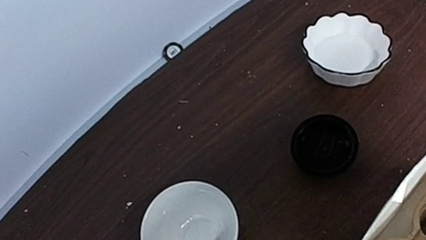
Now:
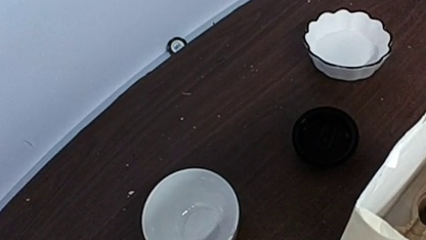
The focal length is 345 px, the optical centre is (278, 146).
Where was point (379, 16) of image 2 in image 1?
[378, 19]
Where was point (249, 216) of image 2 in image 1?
[249, 228]
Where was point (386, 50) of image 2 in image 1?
[386, 55]
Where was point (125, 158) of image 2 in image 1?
[122, 168]
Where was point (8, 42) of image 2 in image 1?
[1, 53]
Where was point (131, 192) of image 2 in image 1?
[129, 203]
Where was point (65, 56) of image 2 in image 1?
[59, 66]
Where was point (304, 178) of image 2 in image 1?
[304, 188]
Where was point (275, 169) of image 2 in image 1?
[275, 179]
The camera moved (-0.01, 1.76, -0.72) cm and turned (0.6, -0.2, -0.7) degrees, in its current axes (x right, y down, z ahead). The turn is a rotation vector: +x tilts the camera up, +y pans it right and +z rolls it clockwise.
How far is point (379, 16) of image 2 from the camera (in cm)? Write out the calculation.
In image 1: (378, 19)
Lens distortion: too large to triangulate
Estimated depth ≈ 59.9 cm
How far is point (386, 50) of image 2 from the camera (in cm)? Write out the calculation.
In image 1: (386, 55)
Lens distortion: too large to triangulate
Estimated depth ≈ 50.8 cm
